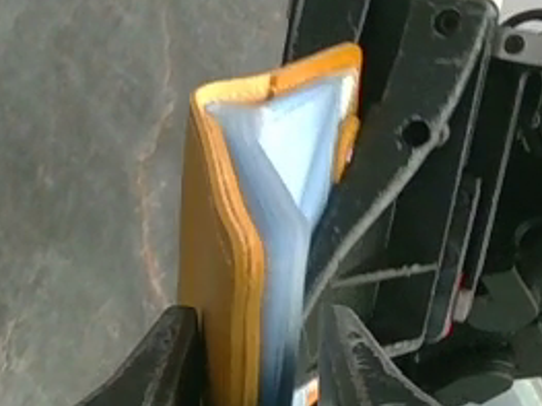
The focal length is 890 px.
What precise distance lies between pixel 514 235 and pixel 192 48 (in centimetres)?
24.0

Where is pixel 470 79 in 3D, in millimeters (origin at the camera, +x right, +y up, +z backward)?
(56, 35, -250)

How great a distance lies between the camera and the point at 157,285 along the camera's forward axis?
42.7cm

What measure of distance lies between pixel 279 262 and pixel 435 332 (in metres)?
0.146

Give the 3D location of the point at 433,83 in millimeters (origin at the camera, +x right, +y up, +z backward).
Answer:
(44, 32, -239)

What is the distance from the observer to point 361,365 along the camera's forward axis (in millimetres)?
110

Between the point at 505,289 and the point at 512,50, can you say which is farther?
the point at 505,289

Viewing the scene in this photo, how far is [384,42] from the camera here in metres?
0.252

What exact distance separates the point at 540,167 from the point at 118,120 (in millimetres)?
206

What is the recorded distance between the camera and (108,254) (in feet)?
1.324

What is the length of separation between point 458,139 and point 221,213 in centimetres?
13.7

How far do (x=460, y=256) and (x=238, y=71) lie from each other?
1.068ft

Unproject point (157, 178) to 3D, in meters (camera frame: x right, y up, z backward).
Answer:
(-0.058, 0.012, -0.453)

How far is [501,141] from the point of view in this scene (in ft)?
0.869

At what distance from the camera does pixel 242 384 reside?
0.122 metres

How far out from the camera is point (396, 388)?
10.3 centimetres

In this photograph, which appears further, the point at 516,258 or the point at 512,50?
the point at 516,258

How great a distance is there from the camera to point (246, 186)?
134 millimetres

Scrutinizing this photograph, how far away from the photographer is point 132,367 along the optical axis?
0.365 feet

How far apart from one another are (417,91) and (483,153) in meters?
0.040
